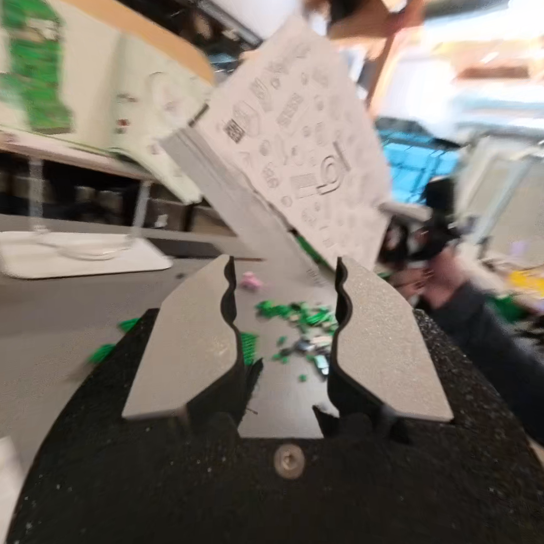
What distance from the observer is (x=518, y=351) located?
33.1cm

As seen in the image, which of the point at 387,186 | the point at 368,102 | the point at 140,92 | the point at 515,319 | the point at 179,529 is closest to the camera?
the point at 179,529

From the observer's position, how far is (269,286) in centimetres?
58.3

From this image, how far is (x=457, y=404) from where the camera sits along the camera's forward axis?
0.197 feet

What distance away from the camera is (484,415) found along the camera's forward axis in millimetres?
57

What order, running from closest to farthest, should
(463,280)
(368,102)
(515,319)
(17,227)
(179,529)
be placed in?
(179,529)
(463,280)
(17,227)
(515,319)
(368,102)

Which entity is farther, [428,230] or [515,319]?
[515,319]

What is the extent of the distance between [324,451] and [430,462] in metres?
0.020

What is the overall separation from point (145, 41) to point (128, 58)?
1.76 inches

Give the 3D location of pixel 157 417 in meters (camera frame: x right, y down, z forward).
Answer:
(-0.026, 0.033, 0.061)

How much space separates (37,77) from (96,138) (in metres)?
0.083

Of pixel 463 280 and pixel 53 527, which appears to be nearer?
pixel 53 527

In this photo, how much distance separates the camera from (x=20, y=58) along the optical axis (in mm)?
352

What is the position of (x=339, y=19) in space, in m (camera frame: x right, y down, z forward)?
(1.002, -3.692, 3.910)

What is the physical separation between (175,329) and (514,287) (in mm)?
2959

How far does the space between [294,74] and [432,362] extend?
0.643ft

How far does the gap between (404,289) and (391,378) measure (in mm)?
293

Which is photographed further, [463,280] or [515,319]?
[515,319]

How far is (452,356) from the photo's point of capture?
0.235 feet

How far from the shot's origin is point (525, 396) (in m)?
0.334

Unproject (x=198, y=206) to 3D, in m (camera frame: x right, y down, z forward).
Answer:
(-1.155, -1.035, 4.352)

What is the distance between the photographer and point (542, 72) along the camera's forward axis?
3413 millimetres

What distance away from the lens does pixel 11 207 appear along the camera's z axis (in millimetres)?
1612
